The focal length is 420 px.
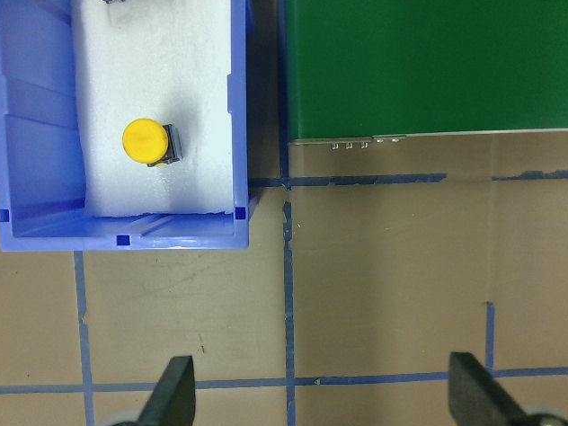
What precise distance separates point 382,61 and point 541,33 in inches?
6.14

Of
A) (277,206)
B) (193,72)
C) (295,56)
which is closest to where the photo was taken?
(295,56)

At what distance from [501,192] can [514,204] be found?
0.022 metres

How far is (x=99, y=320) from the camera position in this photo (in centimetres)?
48.6

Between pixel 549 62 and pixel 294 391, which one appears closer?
pixel 549 62

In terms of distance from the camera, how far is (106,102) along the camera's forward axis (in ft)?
1.444

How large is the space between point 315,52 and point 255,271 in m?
0.246

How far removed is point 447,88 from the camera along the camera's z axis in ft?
1.308

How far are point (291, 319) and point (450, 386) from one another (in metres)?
0.357

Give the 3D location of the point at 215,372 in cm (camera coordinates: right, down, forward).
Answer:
(-8.1, 18.9, 49.4)

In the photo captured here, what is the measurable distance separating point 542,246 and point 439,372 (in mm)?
192

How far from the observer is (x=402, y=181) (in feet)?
1.568

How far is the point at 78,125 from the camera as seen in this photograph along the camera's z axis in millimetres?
441

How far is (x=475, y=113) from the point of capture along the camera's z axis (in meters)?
0.401

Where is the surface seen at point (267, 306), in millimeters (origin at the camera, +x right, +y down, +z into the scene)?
(-19, 110, 488)

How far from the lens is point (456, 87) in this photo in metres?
0.399

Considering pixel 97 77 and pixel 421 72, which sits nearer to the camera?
pixel 421 72

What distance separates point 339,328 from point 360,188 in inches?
6.58

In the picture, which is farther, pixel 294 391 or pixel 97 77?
pixel 294 391

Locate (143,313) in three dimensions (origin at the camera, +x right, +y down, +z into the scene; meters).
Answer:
(-0.164, 0.117, 0.486)

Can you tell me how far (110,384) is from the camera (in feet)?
1.617

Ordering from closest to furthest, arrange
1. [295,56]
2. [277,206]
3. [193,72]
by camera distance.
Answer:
1. [295,56]
2. [193,72]
3. [277,206]

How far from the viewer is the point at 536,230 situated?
48.7 centimetres
